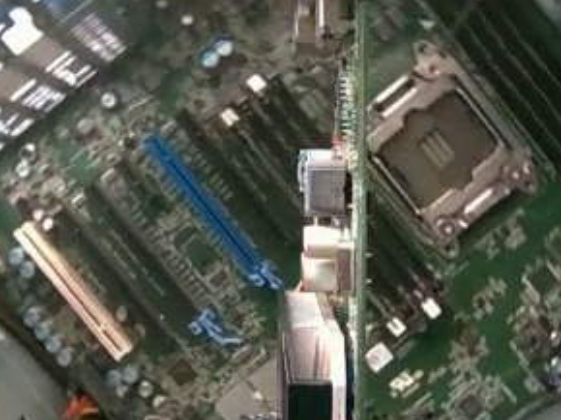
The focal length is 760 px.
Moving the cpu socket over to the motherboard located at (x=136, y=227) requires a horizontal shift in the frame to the left.
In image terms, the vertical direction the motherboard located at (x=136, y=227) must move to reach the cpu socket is up.
